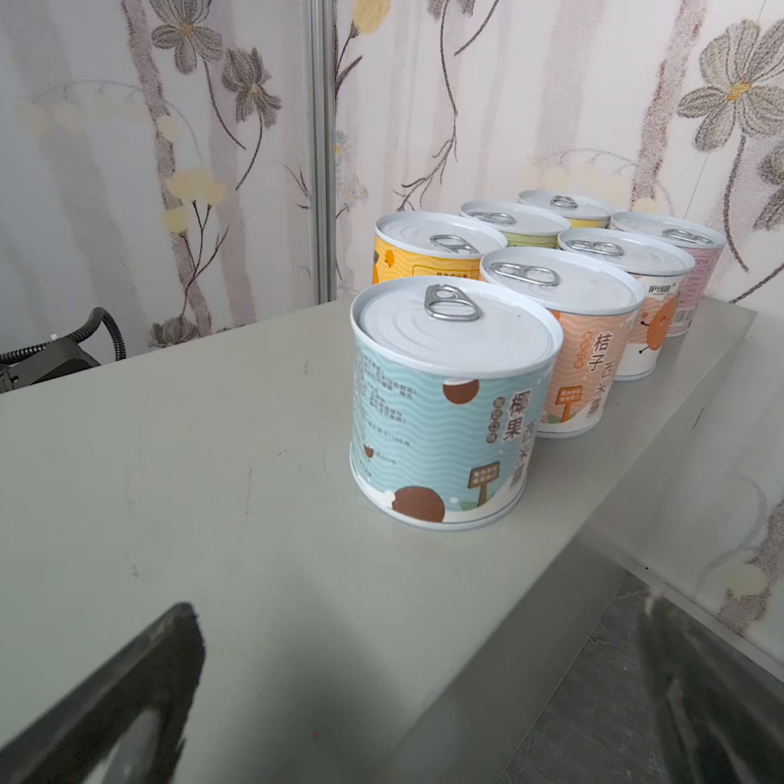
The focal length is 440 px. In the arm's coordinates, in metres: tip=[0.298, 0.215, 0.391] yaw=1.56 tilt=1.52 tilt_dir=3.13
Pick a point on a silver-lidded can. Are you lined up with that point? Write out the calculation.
Silver-lidded can: pixel (456, 344)
Where the gripper would land if lowered straight down: (401, 712)
Offset right in the picture ~ 0.011 m
Offset up in the picture ~ 0.075 m
Picture right, in the arm's axes = (cos(yaw), sin(yaw)) = (cos(1.56), sin(1.56)) = (0.011, 1.000)
Picture up, in the arm's axes = (-sin(yaw), cos(yaw)) = (-1.000, 0.011)
Move = offset right * picture right + offset up * picture up = 0.011 * (0.011, 1.000) + 0.075 * (-1.000, 0.011) = (-0.075, 0.012) m
New position = tip + move = (0.298, 0.215) + (-0.075, 0.012) = (0.223, 0.227) m
Length of the move = sqrt((-0.075)**2 + 0.012**2) = 0.076 m
Lined up (within 0.02 m)? 0.076 >= 0.02, so no
